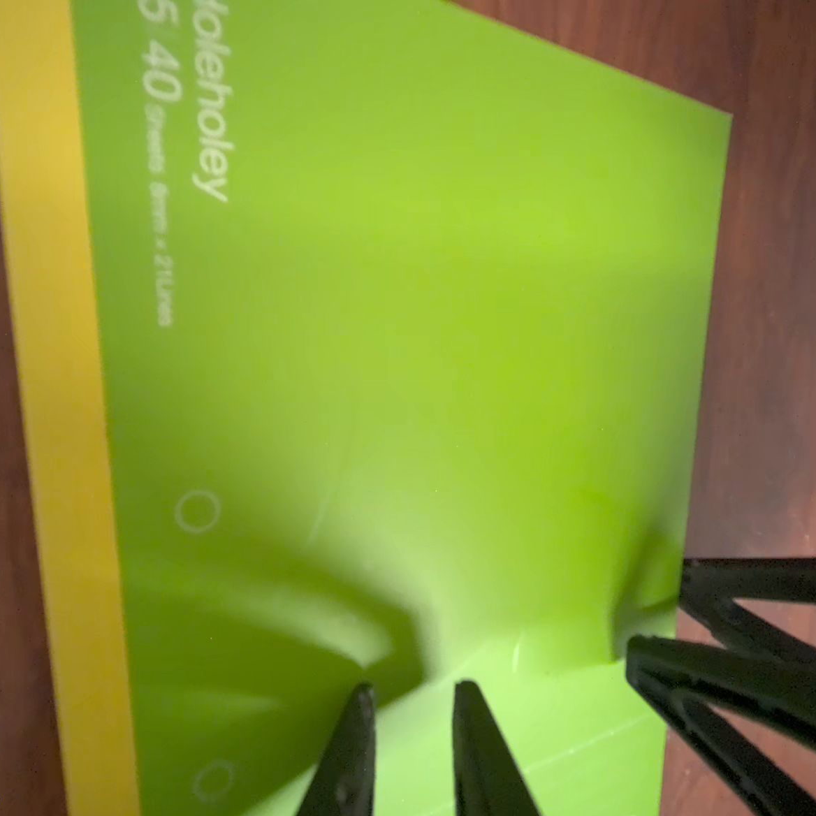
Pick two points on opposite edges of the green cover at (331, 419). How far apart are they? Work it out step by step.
Physical span: about 15.4 cm
Endpoints: (24, 419), (696, 419)
Span in pixels = 696 - 24 = 672 px
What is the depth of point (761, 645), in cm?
13.1
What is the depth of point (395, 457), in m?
0.095
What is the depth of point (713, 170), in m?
0.127
